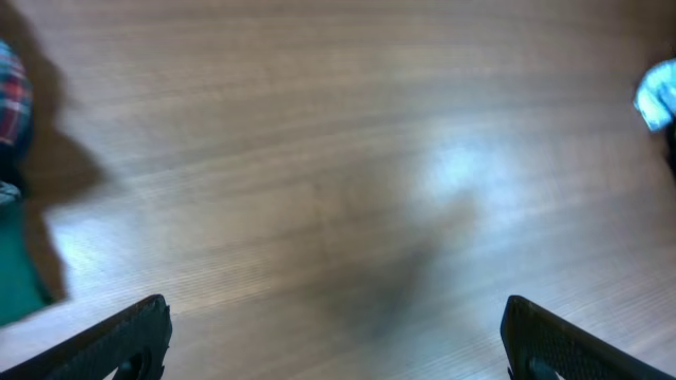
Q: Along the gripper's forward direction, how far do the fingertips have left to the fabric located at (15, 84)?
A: around 186 mm
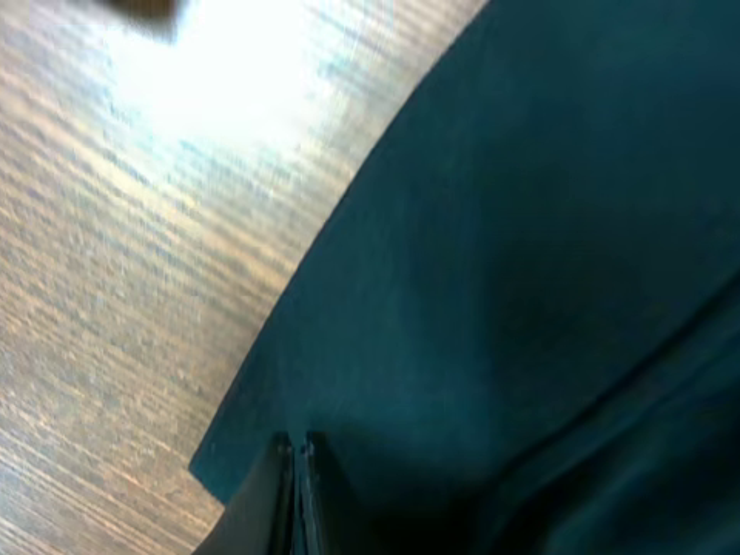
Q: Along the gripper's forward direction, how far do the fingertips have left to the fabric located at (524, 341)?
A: around 13 mm
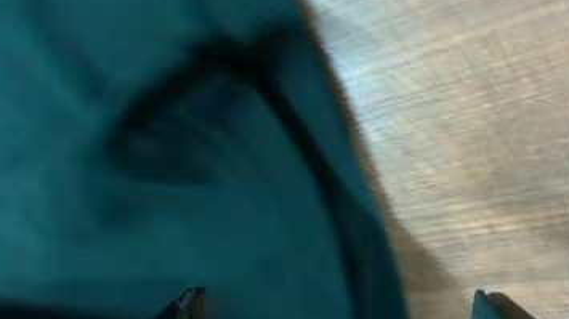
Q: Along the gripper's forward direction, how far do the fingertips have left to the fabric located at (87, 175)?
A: around 86 mm
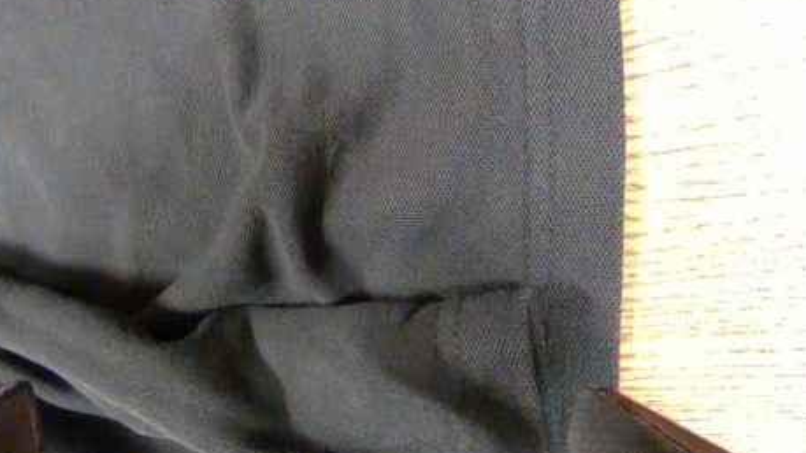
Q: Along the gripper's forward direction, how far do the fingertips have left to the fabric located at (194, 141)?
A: around 86 mm
